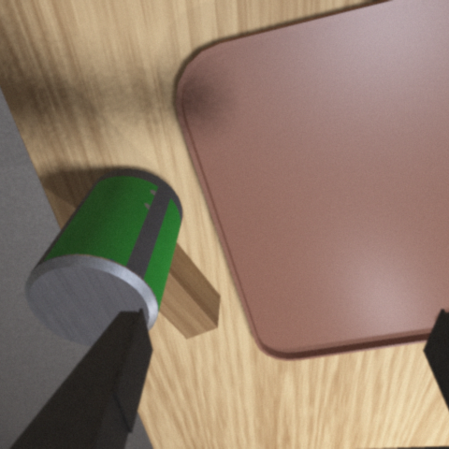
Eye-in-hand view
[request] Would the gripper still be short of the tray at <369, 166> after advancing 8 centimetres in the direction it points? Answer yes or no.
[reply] Yes.
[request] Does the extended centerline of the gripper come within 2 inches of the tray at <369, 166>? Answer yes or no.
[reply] No.
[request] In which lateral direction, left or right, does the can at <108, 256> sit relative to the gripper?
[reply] left
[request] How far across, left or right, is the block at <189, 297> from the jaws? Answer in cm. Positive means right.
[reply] -6.2
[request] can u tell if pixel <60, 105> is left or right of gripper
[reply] left
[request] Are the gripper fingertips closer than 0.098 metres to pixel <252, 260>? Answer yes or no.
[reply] No.
